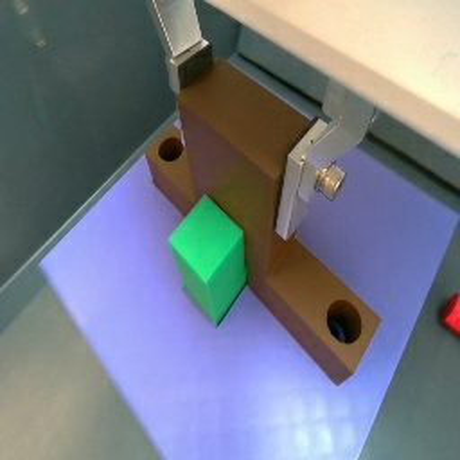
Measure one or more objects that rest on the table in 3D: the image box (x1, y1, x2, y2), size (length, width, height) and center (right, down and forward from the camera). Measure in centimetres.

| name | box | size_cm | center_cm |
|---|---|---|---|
| green block | [169, 196, 246, 325] | [3.4, 3.3, 10.6] | [-1.1, 3.2, 19.8] |

